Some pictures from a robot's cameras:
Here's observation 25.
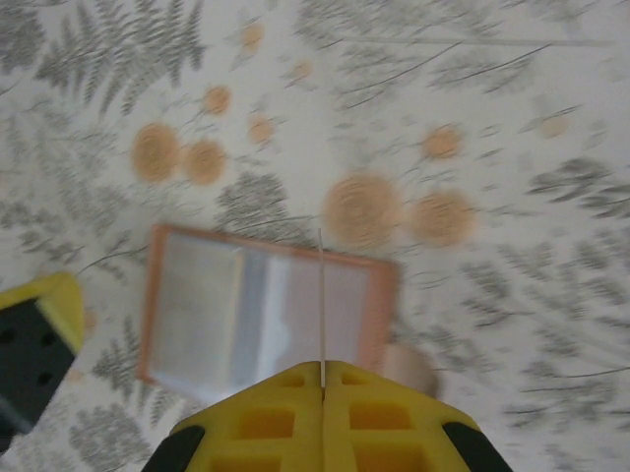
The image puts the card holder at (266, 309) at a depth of 0.23 meters.
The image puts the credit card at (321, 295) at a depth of 0.21 meters.
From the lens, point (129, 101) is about 0.26 meters away.
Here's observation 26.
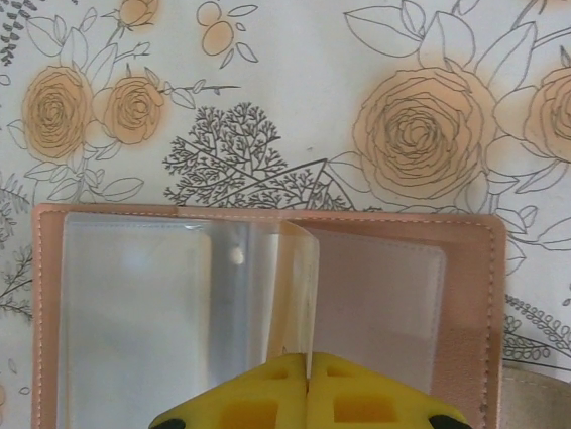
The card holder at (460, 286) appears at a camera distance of 0.11 meters.
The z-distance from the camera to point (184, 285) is 0.13 meters.
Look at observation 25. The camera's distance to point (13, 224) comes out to 0.31 meters.
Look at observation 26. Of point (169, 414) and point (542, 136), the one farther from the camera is point (542, 136).
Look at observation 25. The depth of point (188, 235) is 0.25 meters.
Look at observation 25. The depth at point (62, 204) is 0.29 meters.
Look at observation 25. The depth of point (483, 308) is 0.19 meters.
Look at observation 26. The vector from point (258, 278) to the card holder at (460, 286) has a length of 0.06 meters.
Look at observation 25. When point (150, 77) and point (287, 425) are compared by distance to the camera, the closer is point (287, 425).
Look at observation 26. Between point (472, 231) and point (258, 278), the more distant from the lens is point (258, 278).
